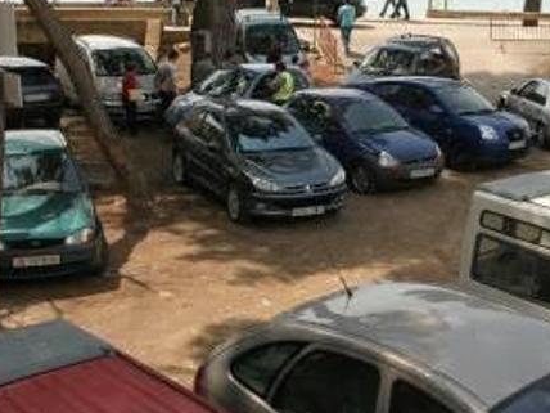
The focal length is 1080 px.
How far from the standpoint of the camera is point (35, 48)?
29031mm

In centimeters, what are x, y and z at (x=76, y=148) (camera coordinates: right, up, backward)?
(-380, 111, -2083)

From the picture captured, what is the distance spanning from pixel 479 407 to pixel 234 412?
6.27 feet

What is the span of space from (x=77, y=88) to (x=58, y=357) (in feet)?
37.8

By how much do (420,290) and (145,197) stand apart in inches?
396

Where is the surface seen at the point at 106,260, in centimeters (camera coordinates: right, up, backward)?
(-212, -68, -1366)

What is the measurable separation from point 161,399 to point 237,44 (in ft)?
65.7

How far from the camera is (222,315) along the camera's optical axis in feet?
40.5

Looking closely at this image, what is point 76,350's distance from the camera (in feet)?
17.8

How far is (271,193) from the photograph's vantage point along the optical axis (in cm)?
1531

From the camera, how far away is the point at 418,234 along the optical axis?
1562 centimetres

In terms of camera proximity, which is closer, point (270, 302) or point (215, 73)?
point (270, 302)

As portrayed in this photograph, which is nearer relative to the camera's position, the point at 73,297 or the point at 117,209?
the point at 73,297

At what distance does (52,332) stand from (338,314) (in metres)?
1.87

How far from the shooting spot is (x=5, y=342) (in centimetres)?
554

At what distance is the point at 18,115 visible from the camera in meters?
20.7

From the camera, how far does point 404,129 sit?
17.8 meters

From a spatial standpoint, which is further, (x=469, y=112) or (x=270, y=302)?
(x=469, y=112)

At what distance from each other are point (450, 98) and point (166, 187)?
5324mm

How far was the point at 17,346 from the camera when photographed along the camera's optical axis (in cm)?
547

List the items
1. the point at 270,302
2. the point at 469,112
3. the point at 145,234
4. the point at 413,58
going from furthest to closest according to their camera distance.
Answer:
the point at 413,58
the point at 469,112
the point at 145,234
the point at 270,302

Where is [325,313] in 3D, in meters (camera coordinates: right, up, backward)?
(0.32, -0.68, -6.80)

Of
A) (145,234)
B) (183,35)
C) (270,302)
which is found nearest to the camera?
(270,302)
